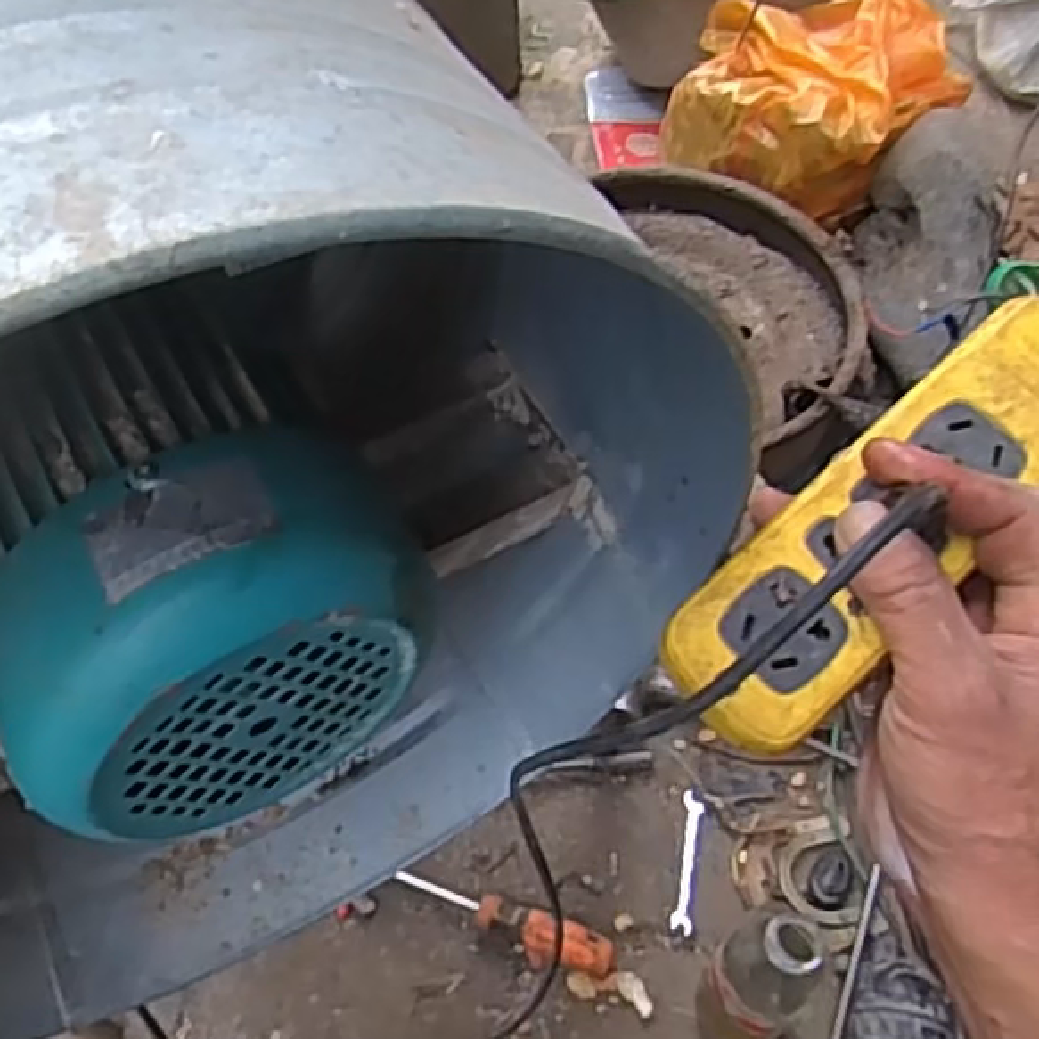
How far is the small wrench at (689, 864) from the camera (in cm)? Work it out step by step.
Edges: (695, 792), (679, 938)
Physical size parallel to the image plane ≈ 12.1 cm
Apparent size = √((695 − 679)² + (938 − 792)²) = 147 px
Focal length ≈ 1080 px
Distance = focal length × physical size / apparent size = 1080 × 12.1 / 147 = 88.9 cm
